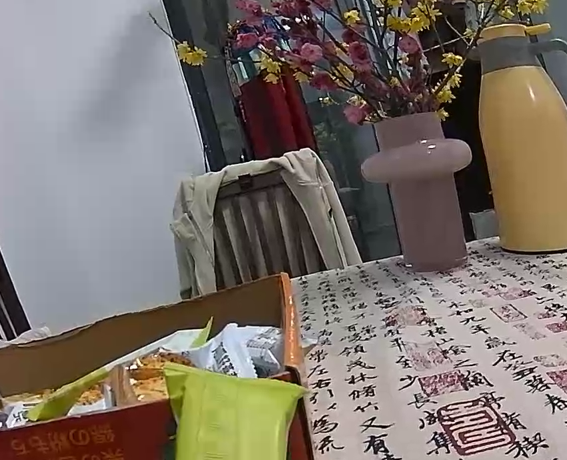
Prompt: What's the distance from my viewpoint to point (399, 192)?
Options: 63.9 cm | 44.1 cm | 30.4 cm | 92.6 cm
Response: 63.9 cm

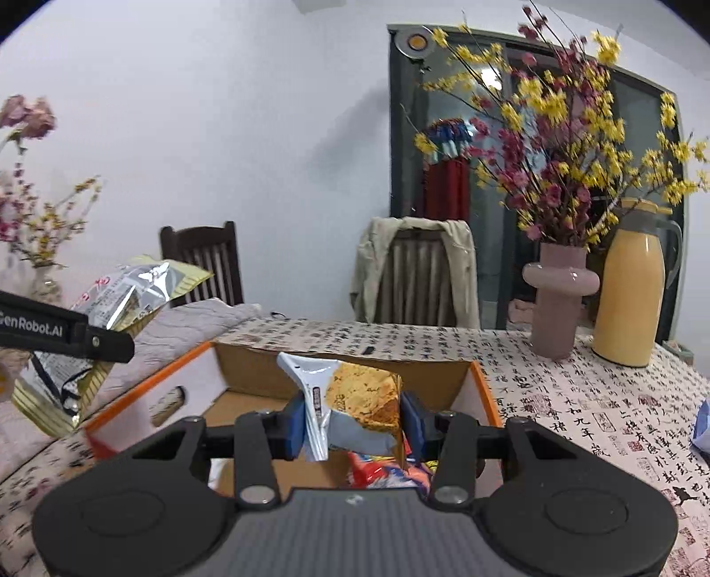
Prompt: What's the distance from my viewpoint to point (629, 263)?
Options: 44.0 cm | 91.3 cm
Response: 44.0 cm

